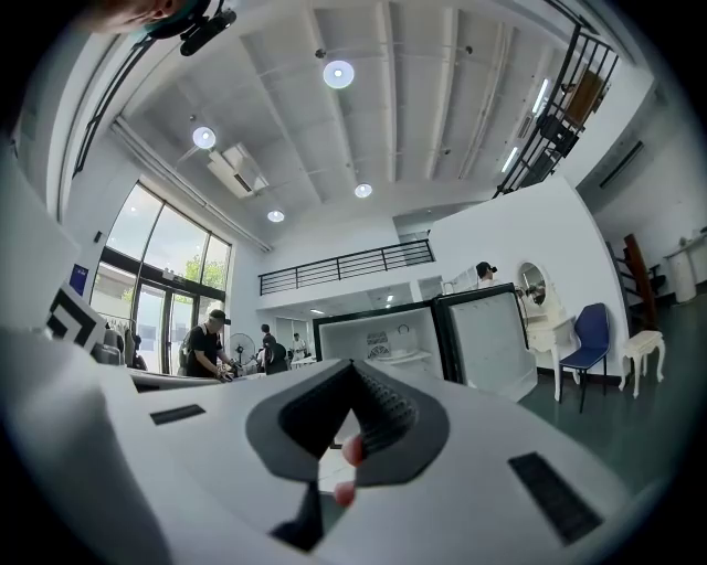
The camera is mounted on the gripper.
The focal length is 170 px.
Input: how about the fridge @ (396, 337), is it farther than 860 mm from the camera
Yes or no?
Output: no
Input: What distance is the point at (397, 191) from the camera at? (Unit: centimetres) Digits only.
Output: 532.5
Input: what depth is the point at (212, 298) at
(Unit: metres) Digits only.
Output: 3.700
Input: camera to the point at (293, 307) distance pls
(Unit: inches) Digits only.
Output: 200.9
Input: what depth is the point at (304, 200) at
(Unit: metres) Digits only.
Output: 5.247
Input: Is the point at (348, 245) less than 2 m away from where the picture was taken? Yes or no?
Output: no
